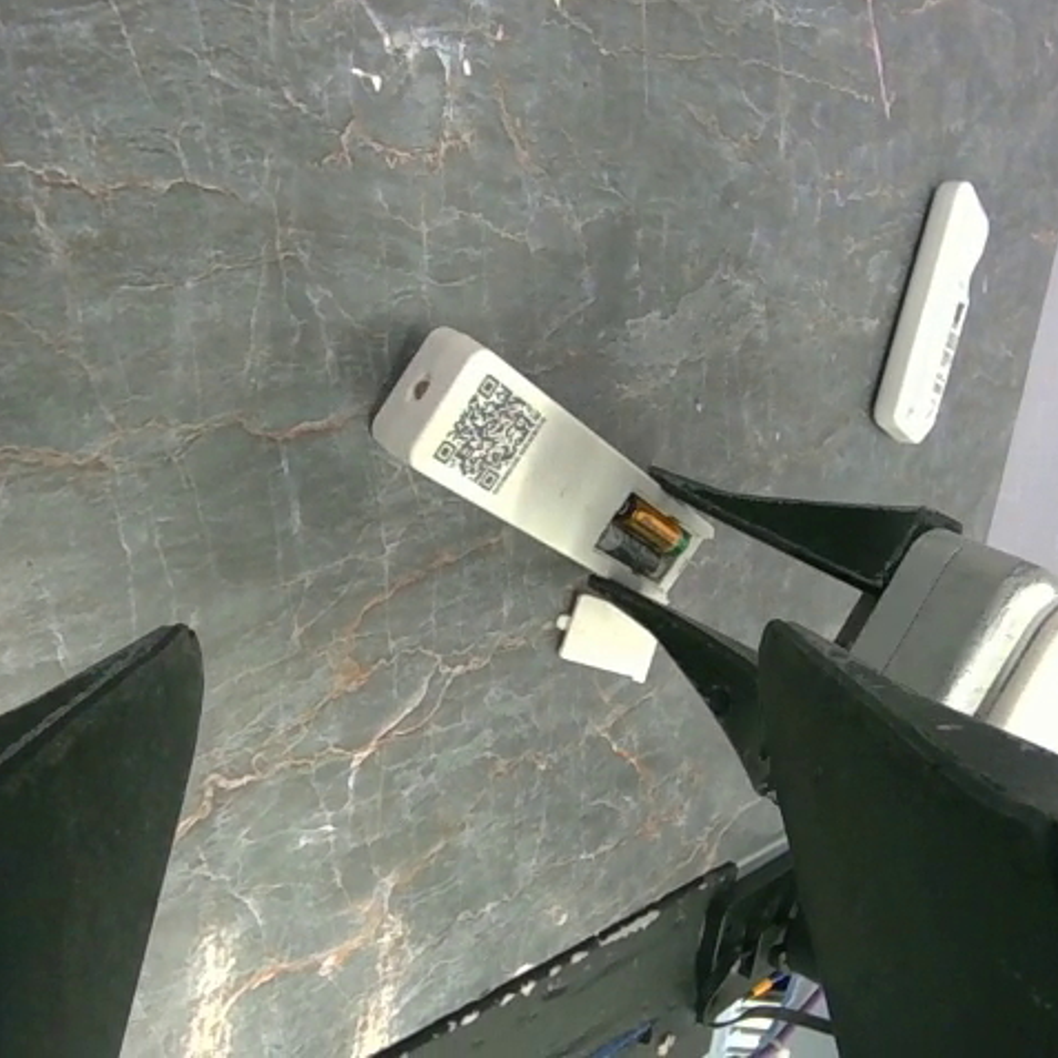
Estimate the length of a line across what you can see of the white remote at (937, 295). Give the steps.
Real size ≈ 13.6 cm
Edges: (898, 438), (969, 184)
Size in the image = √((969 - 898)² + (438 - 184)²) = 264 px
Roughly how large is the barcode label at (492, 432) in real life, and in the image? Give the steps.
Real size ≈ 2.6 cm
Edges: (464, 475), (517, 396)
Size in the image = √((517 - 464)² + (475 - 396)²) = 95 px
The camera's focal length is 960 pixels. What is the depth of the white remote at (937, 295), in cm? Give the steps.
Depth = focal length × real size / size in the image = 960 × 13.6 / 264 = 49.5 cm
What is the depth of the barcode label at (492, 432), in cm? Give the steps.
Depth = focal length × real size / size in the image = 960 × 2.6 / 95 = 26.3 cm
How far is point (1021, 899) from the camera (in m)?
0.077
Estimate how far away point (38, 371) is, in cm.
18.6
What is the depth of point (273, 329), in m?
0.222
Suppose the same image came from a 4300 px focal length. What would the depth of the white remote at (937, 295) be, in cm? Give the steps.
Depth = focal length × real size / size in the image = 4300 × 13.6 / 264 = 221.5 cm
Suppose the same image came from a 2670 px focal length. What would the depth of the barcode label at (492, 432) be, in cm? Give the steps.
Depth = focal length × real size / size in the image = 2670 × 2.6 / 95 = 73.1 cm
